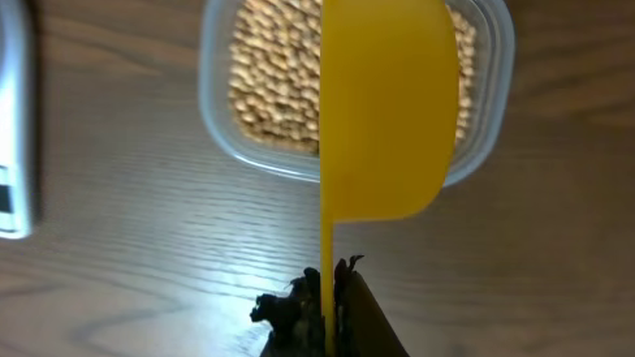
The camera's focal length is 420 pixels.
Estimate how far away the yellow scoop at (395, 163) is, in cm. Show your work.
Actual span: about 2.8 cm
Edges: (320, 163), (448, 163)
Apparent span = 448 - 320 = 128 px
Depth = focal length * actual span / apparent span = 420 * 2.8 / 128 = 9.2 cm
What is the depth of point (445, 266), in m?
0.313
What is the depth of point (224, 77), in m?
0.237
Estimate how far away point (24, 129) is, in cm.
30.0
